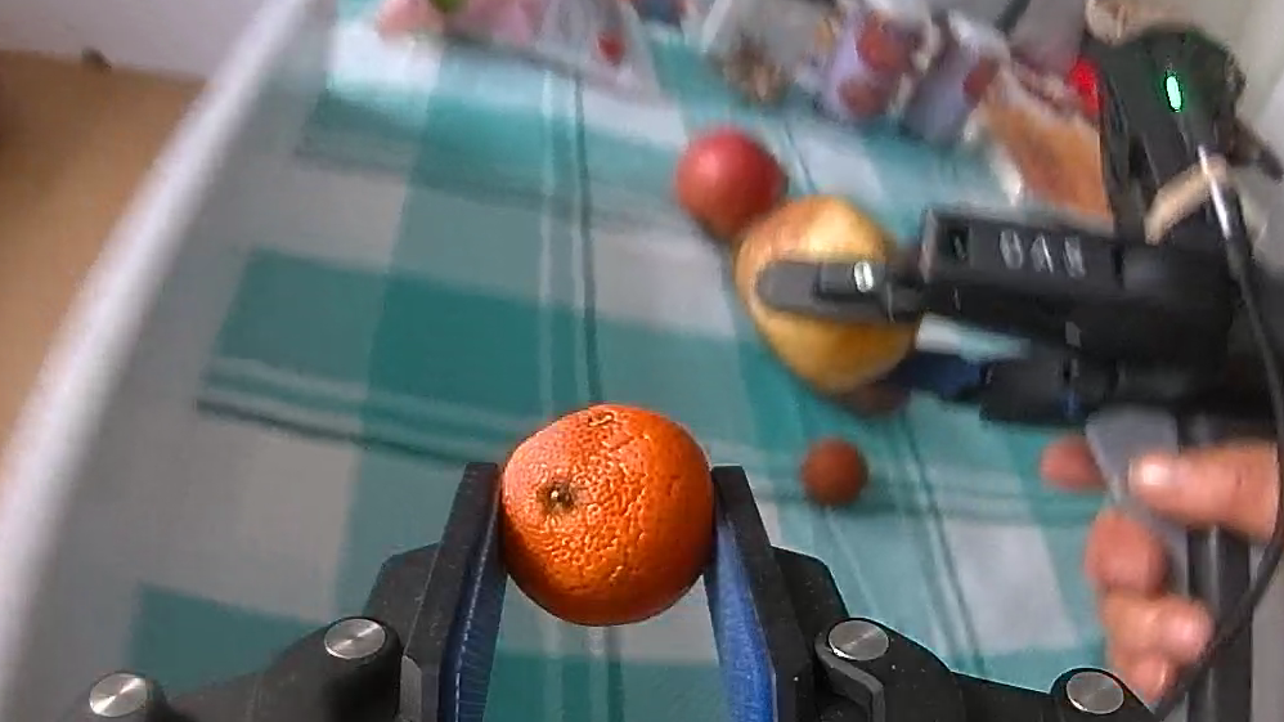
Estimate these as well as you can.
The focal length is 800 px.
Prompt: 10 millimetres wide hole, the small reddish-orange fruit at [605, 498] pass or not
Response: nope

